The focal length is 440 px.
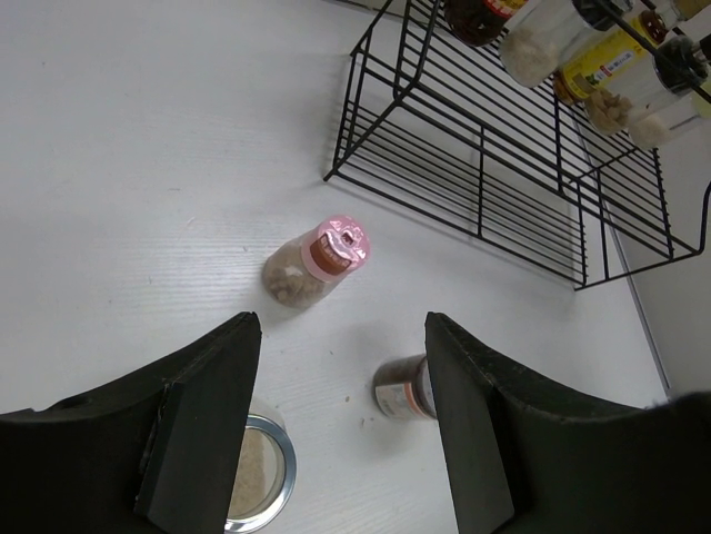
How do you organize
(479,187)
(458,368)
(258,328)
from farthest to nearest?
(479,187)
(258,328)
(458,368)

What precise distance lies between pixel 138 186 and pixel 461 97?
0.476 m

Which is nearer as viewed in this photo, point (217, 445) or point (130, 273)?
point (217, 445)

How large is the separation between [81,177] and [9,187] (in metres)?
0.049

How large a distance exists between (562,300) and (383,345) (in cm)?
32.1

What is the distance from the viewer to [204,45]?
1.479 feet

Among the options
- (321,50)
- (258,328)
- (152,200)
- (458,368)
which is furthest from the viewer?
(321,50)

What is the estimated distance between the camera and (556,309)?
614mm

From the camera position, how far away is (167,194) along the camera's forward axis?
387mm

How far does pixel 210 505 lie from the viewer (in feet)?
0.326

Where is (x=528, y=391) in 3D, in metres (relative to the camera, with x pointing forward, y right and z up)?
(0.078, 0.031, -0.021)

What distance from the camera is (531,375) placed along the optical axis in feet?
0.294

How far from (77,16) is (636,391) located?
83.7 centimetres

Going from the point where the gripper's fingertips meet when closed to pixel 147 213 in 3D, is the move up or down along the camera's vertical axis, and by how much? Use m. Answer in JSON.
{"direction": "up", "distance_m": 0.069}

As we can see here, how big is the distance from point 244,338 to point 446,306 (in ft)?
1.339

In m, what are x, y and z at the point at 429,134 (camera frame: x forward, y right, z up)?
(0.584, 0.095, 0.188)

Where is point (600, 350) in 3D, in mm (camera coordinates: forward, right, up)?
(639, 359, -114)

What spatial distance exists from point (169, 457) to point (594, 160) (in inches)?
35.27

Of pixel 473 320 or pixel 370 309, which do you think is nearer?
pixel 370 309

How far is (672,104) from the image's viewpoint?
1.557ft

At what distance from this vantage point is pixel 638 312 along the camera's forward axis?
72.2 centimetres

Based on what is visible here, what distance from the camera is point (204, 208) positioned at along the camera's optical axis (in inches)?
15.78

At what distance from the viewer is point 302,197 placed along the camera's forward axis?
0.456 meters

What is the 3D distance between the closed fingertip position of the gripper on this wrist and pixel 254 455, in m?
0.165

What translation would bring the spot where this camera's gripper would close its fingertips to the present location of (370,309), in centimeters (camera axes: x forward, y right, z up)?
(31.1, 1.9, -2.2)

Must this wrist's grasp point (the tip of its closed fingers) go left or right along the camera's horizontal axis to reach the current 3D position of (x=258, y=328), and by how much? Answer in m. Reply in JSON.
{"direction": "left", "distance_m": 0.028}

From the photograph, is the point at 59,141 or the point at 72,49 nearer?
the point at 59,141
